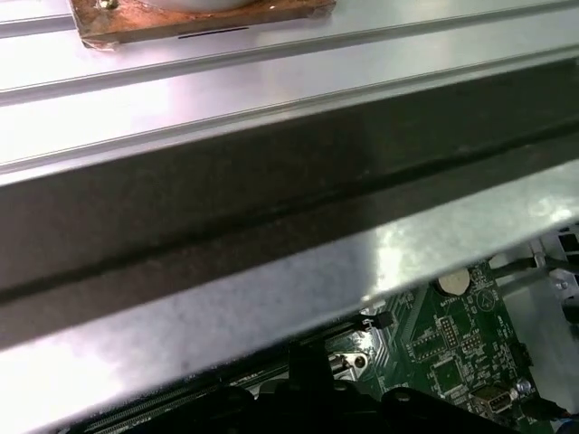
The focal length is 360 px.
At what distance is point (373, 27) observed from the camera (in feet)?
0.804

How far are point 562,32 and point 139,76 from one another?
32.4 centimetres

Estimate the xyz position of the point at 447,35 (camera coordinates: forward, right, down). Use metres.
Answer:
(0.259, 0.117, -0.135)

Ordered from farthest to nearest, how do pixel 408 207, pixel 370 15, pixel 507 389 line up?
pixel 370 15 > pixel 507 389 > pixel 408 207

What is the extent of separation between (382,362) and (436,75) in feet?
0.647

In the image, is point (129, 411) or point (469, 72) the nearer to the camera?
point (129, 411)

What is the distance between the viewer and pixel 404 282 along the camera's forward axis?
3.4 centimetres

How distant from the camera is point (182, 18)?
0.687 feet

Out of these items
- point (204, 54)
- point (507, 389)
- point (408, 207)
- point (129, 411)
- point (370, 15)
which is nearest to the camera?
point (408, 207)

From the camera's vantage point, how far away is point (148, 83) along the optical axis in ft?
0.674

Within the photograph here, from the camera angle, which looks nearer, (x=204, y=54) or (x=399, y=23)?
(x=204, y=54)

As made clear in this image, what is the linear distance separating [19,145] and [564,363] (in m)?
0.342

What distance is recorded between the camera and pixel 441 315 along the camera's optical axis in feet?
0.646

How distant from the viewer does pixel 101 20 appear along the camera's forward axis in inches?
7.81

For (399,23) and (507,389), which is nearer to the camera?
(507,389)

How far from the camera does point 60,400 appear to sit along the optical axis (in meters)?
0.026

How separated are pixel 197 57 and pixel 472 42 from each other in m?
0.200

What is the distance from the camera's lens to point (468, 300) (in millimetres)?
203

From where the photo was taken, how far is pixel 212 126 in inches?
8.27

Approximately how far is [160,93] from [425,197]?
0.204 metres

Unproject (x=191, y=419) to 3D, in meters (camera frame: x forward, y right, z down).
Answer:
(0.080, -0.022, 0.045)

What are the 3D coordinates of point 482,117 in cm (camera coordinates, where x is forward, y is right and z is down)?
(3.9, 2.1, -1.1)
